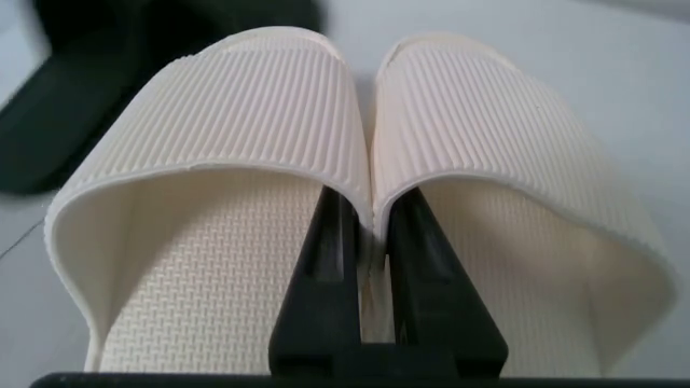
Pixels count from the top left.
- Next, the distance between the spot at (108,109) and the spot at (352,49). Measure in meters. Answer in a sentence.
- The estimated distance from the spot at (352,49) to the spot at (108,109) is 0.188 meters.
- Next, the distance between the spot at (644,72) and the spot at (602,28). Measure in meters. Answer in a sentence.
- The estimated distance from the spot at (602,28) to the spot at (644,72) is 0.052 meters.
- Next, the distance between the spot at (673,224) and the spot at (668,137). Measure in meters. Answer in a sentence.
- The estimated distance from the spot at (668,137) to the spot at (673,224) is 0.073 meters.
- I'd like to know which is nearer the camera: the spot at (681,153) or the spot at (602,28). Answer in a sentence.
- Of the spot at (681,153) and the spot at (602,28), the lower depth value goes to the spot at (681,153).
